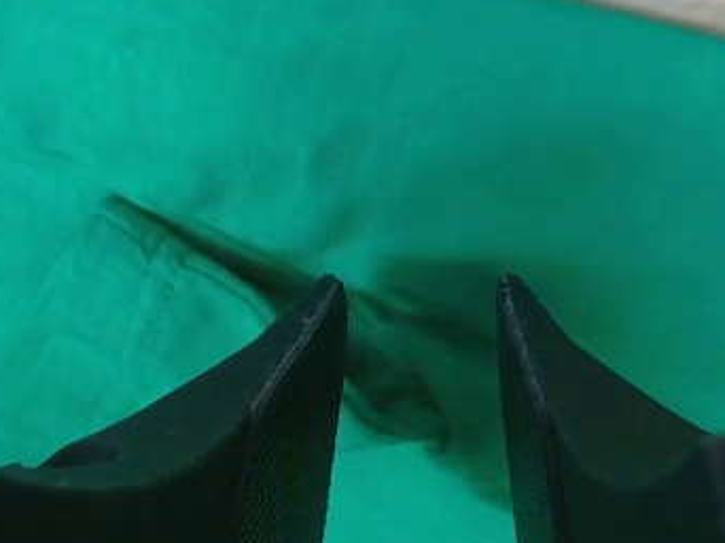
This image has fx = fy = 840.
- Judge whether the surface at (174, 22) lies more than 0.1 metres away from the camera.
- Yep.
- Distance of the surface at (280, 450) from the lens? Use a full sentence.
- From where the picture was taken, the surface at (280, 450) is about 0.095 metres away.
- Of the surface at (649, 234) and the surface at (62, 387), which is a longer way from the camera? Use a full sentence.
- Of the surface at (649, 234) and the surface at (62, 387), the one with the larger depth is the surface at (62, 387).
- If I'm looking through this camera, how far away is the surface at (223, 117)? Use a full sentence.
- The surface at (223, 117) sits 0.187 metres from the camera.
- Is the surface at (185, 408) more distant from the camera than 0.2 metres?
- Nope.
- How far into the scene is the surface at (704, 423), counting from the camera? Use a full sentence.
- The photo places the surface at (704, 423) at a depth of 0.164 metres.
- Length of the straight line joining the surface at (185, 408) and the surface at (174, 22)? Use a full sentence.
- The straight-line distance between the surface at (185, 408) and the surface at (174, 22) is 0.116 metres.
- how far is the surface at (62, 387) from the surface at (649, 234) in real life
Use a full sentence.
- Measured in 3D, the distance from the surface at (649, 234) to the surface at (62, 387) is 0.158 metres.
